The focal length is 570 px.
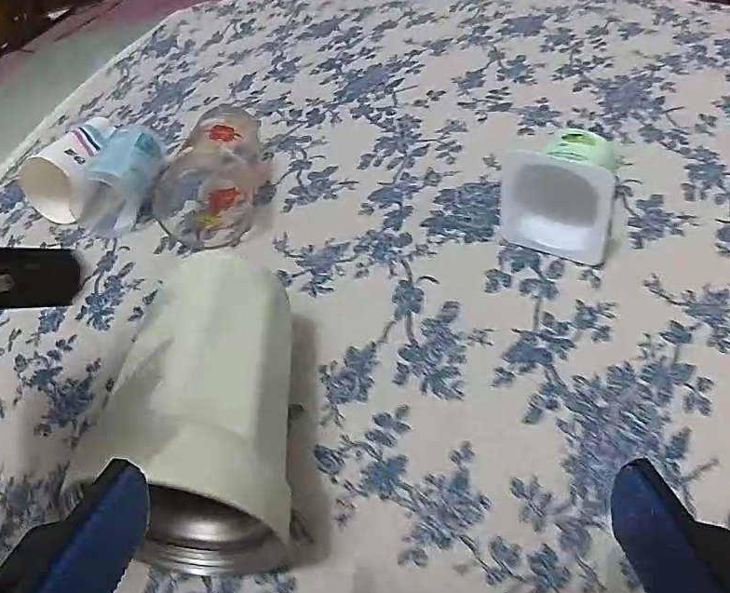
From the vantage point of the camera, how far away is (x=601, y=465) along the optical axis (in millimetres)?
231

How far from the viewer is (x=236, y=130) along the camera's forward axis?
38.6 centimetres

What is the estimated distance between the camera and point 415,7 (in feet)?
2.035

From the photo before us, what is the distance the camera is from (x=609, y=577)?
0.198 meters

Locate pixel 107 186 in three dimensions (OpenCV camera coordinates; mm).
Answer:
(-195, -83, 398)

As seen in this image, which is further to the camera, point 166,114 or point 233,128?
point 166,114

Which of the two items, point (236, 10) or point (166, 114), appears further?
point (236, 10)

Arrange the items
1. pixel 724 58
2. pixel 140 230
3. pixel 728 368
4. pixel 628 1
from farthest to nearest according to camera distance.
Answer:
pixel 628 1
pixel 724 58
pixel 140 230
pixel 728 368

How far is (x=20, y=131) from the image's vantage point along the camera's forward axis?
64.7 centimetres

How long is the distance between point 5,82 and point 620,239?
3.465 feet

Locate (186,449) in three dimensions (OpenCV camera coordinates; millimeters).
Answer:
(-65, 55, 196)

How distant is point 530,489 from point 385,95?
362 mm

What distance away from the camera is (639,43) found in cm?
48.5

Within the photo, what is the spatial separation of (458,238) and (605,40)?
1.075 ft

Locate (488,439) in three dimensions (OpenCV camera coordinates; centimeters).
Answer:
(5.6, 6.5, 25.2)

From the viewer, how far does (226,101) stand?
1.764 feet

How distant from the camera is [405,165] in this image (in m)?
0.400

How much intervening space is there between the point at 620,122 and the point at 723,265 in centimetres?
15.7

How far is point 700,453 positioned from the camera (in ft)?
0.728

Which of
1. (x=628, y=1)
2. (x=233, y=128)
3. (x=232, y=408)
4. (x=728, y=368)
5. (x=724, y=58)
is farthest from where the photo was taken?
(x=628, y=1)

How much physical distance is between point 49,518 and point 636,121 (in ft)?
1.563

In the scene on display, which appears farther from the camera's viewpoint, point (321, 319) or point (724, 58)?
point (724, 58)

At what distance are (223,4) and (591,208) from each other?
72.5 centimetres
